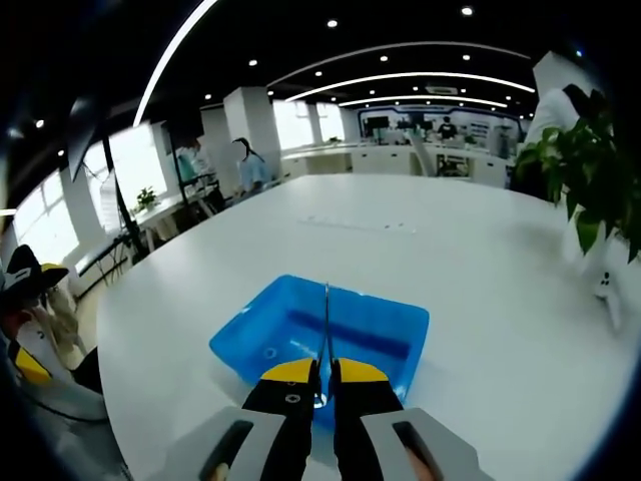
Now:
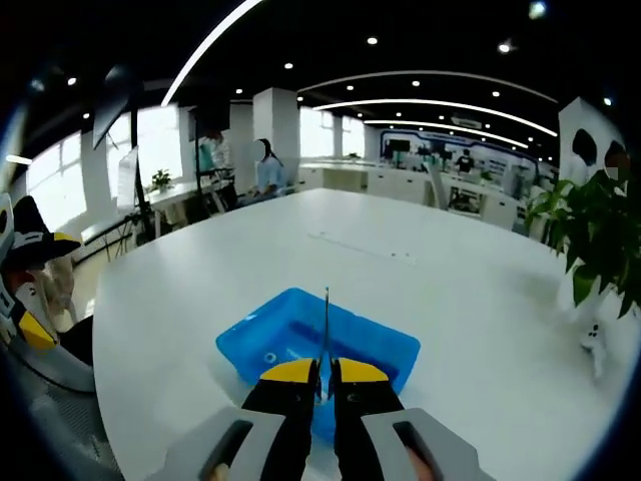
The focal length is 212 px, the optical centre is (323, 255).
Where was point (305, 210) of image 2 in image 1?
[293, 199]
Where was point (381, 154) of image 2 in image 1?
[361, 134]
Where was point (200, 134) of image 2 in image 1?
[176, 146]
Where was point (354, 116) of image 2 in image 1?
[327, 101]
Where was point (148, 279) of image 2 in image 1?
[145, 296]
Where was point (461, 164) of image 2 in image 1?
[443, 132]
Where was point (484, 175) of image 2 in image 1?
[467, 140]
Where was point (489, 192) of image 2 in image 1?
[475, 155]
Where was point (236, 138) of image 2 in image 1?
[213, 143]
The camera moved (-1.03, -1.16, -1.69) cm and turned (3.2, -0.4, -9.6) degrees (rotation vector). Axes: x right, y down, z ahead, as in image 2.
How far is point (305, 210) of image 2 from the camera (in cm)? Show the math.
Match in image 1: (293, 199)
Lens distortion: small
Without the rotation = (293, 199) rotated by (-3.2, 0.4, 9.6) degrees = (304, 207)
Parallax in y = 207 - 210 = -3 px, too small to triangulate
Estimated depth ≈ 76.0 cm
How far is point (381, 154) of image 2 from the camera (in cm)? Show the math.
Match in image 1: (361, 134)
Lens distortion: too large to triangulate
Estimated depth ≈ 526.4 cm
